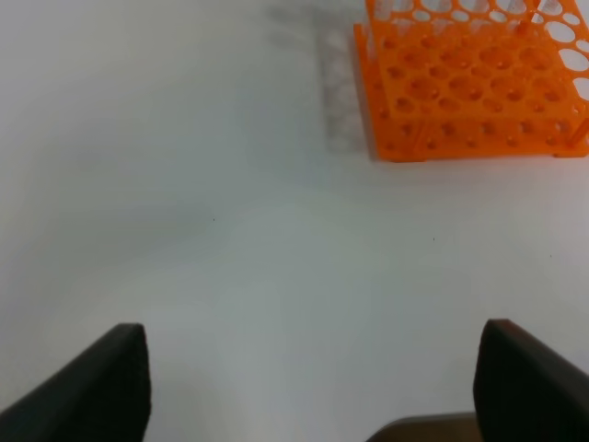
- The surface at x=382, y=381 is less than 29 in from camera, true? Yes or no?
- yes
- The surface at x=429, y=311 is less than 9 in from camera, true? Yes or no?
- no
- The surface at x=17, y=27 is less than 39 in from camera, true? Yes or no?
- yes
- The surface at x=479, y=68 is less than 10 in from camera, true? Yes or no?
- no
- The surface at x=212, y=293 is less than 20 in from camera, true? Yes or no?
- yes
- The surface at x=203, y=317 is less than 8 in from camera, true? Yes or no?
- no
